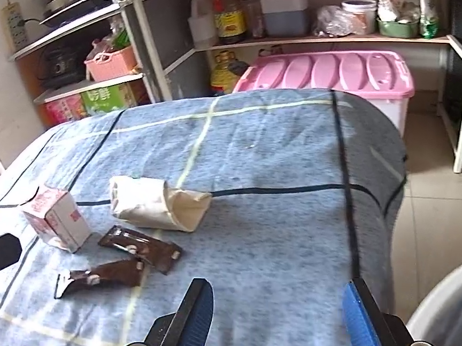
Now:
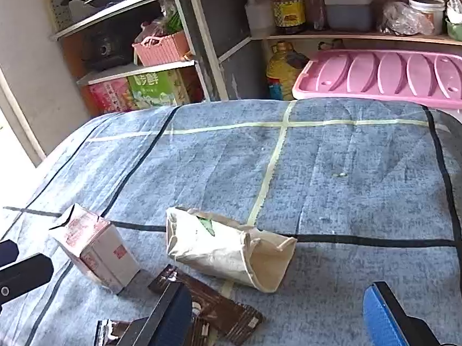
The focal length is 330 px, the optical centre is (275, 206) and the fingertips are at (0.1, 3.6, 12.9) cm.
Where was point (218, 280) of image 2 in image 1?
[151, 229]
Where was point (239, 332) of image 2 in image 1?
[165, 263]
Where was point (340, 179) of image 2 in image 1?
[250, 150]
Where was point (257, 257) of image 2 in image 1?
[179, 207]
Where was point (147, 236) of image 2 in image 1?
[98, 209]
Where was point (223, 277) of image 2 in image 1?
[154, 226]
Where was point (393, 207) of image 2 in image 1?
[291, 165]
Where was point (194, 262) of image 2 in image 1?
[131, 215]
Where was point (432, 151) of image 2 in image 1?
[331, 122]
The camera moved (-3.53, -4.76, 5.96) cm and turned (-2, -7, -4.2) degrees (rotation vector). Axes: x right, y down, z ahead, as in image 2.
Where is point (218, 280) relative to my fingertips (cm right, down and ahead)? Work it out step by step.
Match in image 1: (151, 229)
Lens distortion: small
Without the rotation = (151, 229) rotated by (2, 7, 4.2) degrees = (194, 209)
Disparity in y = 209 − 280 = -71 px
Pixels from centre = 209 − 206 = 3 px
Depth = (focal length × move down − pixels from centre × move ahead) ÷ disparity = (330 × (-4.76) − 3 × 5.96) ÷ (-71) = (-1570.8 − 17.88) ÷ (-71) = -1588.68 ÷ (-71) = 22.4 cm
Right of the camera = (x − centre x) × depth ÷ focal length = (218 − 275) × 22.4 ÷ 330 = -3.9 cm
Down from the camera = (y − centre y) × depth ÷ focal length = (280 − 206) × 22.4 ÷ 330 = 5.0 cm
From the fingertips = (right, down, depth) − fingertips = (-3.9, 5.0, 22.4) − (0.1, 3.6, 12.9) = (-4.0, 1.4, 9.5) cm
Would closing now pinch that exact spot? no
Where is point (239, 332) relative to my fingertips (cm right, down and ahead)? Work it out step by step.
Match in image 1: (165, 263)
Lens distortion: small
Without the rotation = (165, 263) rotated by (2, 7, 4.2) degrees = (205, 243)
Disparity in y = 243 − 332 = -89 px
Pixels from centre = 243 − 206 = 37 px
Depth = (focal length × move down − pixels from centre × move ahead) ÷ disparity = (330 × (-4.76) − 37 × 5.96) ÷ (-89) = (-1570.8 − 220.52) ÷ (-89) = -1791.32 ÷ (-89) = 20.1 cm
Right of the camera ≈ -2.3 cm
Down from the camera ≈ 8.1 cm
From the fingertips = (right, down, depth) − fingertips = (-2.3, 8.1, 20.1) − (0.1, 3.6, 12.9) = (-2.4, 4.5, 7.2) cm
Would closing now pinch that exact spot? no
